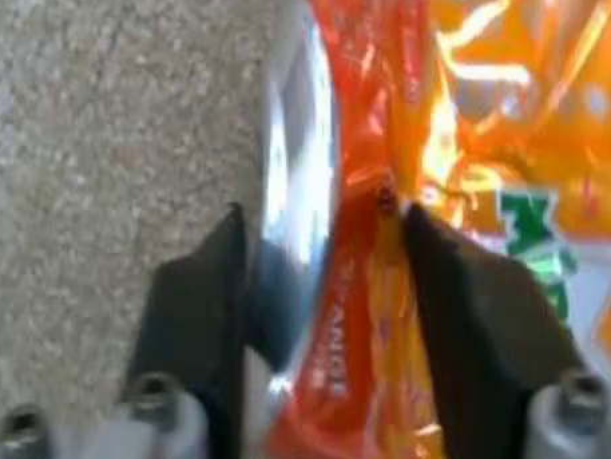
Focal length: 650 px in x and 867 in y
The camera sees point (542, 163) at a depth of 14 centimetres.
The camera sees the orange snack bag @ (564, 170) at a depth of 13 centimetres.
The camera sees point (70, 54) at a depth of 18 centimetres.
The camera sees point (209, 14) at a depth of 18 centimetres.
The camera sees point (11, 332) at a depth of 18 centimetres.
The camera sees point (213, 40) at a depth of 18 centimetres.
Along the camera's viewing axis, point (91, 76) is 18 centimetres out.
